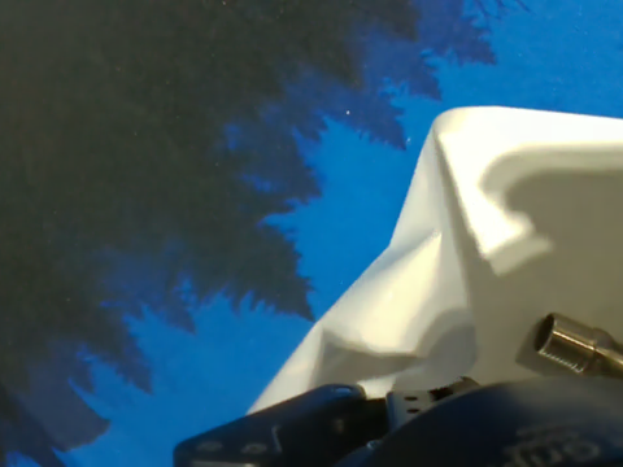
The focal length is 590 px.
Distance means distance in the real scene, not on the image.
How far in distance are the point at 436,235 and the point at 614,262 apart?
2.88 inches

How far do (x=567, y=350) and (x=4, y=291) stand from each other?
26.3 cm

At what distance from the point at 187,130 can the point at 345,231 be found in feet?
0.28

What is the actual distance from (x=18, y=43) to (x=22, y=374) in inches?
6.36

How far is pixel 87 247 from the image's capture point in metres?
0.28

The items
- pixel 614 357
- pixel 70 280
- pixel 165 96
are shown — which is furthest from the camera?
pixel 70 280

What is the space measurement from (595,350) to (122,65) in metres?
0.23

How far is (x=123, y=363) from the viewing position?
28.9 cm

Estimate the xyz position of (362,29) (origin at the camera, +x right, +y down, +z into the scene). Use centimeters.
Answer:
(2.1, -8.5, 24.5)

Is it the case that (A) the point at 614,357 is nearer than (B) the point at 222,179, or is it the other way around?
(A) the point at 614,357

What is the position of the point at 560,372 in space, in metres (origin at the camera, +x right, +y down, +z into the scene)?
(0.108, 0.061, 0.256)

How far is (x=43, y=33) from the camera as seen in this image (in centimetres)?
26.7

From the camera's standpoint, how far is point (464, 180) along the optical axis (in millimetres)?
249

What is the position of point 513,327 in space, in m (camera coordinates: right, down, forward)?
(0.088, 0.041, 0.256)

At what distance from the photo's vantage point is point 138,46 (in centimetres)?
26.1

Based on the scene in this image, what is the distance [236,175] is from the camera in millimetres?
265

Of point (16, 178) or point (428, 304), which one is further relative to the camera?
point (16, 178)

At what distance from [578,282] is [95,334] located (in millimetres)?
224

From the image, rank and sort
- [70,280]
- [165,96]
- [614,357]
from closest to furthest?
[614,357] < [165,96] < [70,280]

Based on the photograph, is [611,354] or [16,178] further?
[16,178]

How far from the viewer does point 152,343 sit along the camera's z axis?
0.935 ft

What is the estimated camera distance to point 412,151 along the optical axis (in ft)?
0.82

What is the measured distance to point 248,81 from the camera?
25.7cm
